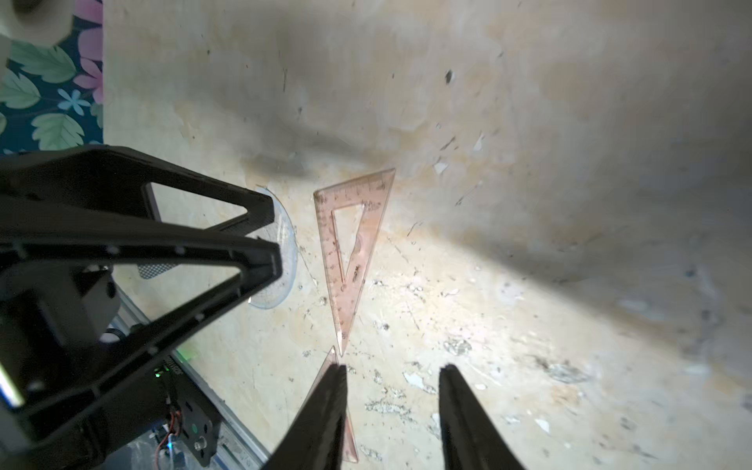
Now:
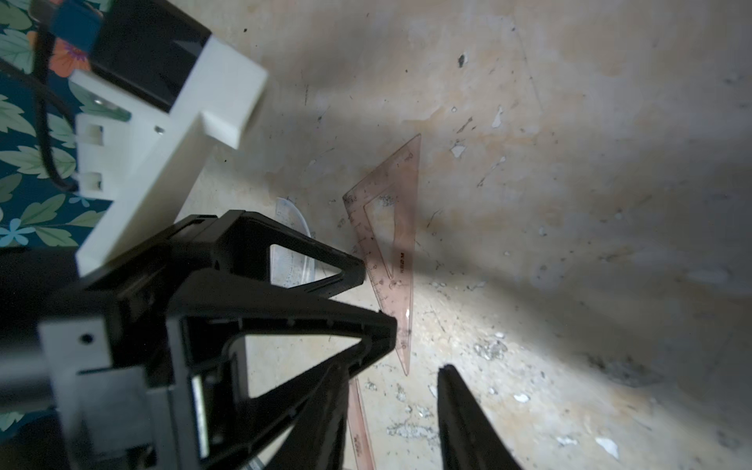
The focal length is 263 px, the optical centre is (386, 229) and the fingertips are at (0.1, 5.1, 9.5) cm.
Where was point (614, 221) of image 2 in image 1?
[569, 252]
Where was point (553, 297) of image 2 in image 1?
[513, 309]
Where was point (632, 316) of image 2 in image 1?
[573, 330]
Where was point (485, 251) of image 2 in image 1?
[459, 264]
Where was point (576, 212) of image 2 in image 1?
[539, 239]
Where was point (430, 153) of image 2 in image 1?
[413, 165]
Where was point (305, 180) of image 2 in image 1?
[285, 172]
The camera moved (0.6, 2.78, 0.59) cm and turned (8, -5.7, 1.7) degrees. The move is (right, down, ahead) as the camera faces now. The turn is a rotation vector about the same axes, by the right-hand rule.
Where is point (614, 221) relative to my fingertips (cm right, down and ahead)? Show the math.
Same point in image 1: (569, 252)
Lens distortion: small
Without the rotation = (569, 252) rotated by (-8, 5.7, -1.7) degrees = (617, 287)
Disparity in y = 287 − 221 = 66 px
Pixels from centre = 287 − 229 = 58 px
Depth = (focal length × move down − pixels from centre × move ahead) / disparity = (263 × 2.78 − 58 × 0.59) / 66 = (731.14 − 34.22) / 66 = 696.92 / 66 = 10.6 cm
Right of the camera = (x − centre x) × depth / focal length = (614 − 386) × 10.6 / 263 = 9.2 cm
Down from the camera = (y − centre y) × depth / focal length = (221 − 229) × 10.6 / 263 = -0.3 cm
From the fingertips = (right, down, depth) − fingertips = (9.2, -0.3, 10.6) − (0.1, 5.1, 9.5) = (9.1, -5.4, 1.1) cm
Between the fingers? no
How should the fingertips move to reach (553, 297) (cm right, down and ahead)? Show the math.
Same point in image 1: (513, 309)
Lens distortion: small
Without the rotation = (513, 309) rotated by (-8, 5.7, -1.7) degrees = (559, 353)
Disparity in y = 353 − 297 = 56 px
Pixels from centre = 353 − 229 = 124 px
Depth = (focal length × move down − pixels from centre × move ahead) / disparity = (263 × 2.78 − 124 × 0.59) / 56 = (731.14 − 73.16) / 56 = 657.98 / 56 = 11.7 cm
Right of the camera ≈ 7.3 cm
Down from the camera ≈ 2.9 cm
From the fingertips = (right, down, depth) − fingertips = (7.3, 2.9, 11.7) − (0.1, 5.1, 9.5) = (7.2, -2.2, 2.2) cm
Between the fingers? no
